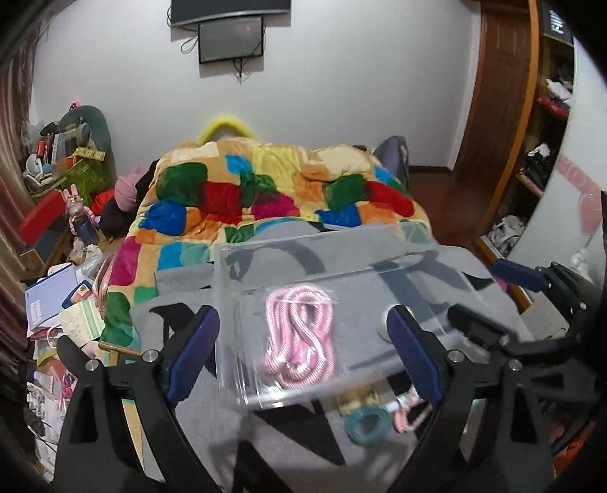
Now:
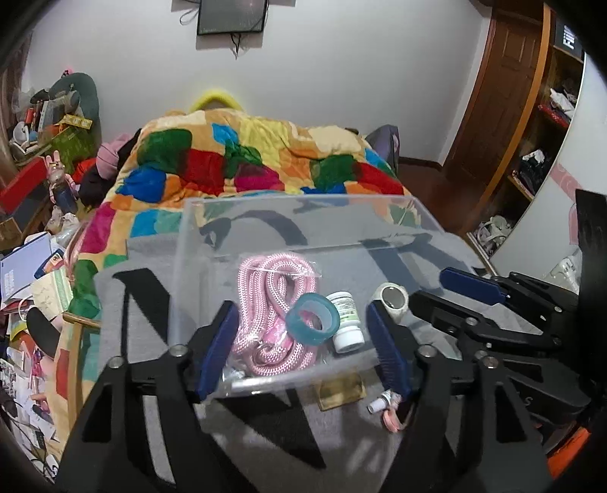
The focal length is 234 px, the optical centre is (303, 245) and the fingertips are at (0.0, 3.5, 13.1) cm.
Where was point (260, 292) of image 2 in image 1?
[285, 320]
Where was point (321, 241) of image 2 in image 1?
[337, 267]
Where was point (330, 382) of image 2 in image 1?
[347, 392]
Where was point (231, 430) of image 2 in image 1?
[265, 437]
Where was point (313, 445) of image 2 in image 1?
[335, 446]
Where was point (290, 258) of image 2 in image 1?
[309, 289]
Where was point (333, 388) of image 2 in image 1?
[350, 397]
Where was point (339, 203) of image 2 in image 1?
[352, 228]
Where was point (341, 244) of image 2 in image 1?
[355, 269]
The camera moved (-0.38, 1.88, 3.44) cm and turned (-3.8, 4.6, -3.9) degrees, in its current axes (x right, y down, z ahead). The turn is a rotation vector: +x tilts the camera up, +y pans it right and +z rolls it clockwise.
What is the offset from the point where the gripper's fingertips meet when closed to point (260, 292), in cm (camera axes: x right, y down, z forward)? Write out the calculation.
Same point in image 1: (285, 320)
Lens distortion: too large to triangulate
Depth by eye ≈ 19.4 cm
Right of the camera ≈ -3.7 cm
Down from the camera ≈ 4.0 cm
From the fingertips = (right, down, depth) - fingertips = (-3.7, 4.0, 19.4) - (0.0, 3.5, 13.1) = (-3.7, 0.5, 6.3) cm
Would closing now pinch that exact spot? no
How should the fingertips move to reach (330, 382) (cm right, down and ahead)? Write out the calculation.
Same point in image 1: (347, 392)
Lens distortion: too large to triangulate
Depth by eye ≈ 16.1 cm
Right of the camera ≈ 2.1 cm
Down from the camera ≈ 10.9 cm
From the fingertips = (right, down, depth) - fingertips = (2.1, 10.9, 16.1) - (0.0, 3.5, 13.1) = (2.1, 7.4, 3.0) cm
Would closing now pinch that exact spot? no
